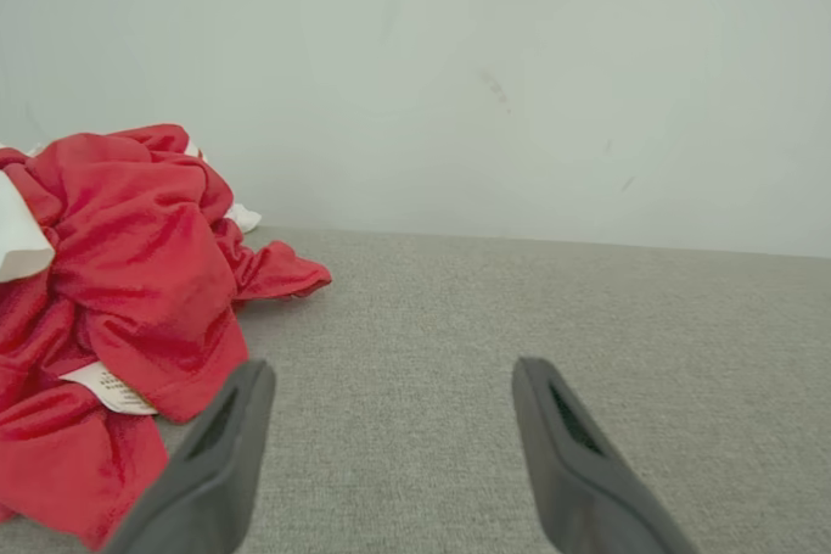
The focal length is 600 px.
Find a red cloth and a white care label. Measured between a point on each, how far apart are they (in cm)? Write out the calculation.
Red cloth: pixel (3, 447), depth ≈ 19.0 cm
White care label: pixel (116, 396), depth ≈ 22.2 cm
Difference across the image ≈ 2.6 cm
Depth difference = 22.2 - 19.0 = 3.2 cm
Straight-line distance = sqrt(difference across the image^2 + depth difference^2) = sqrt(2.6^2 + 3.2^2) = 4.1 cm
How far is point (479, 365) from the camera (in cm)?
28.2
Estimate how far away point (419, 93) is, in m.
0.564
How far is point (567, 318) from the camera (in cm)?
32.2
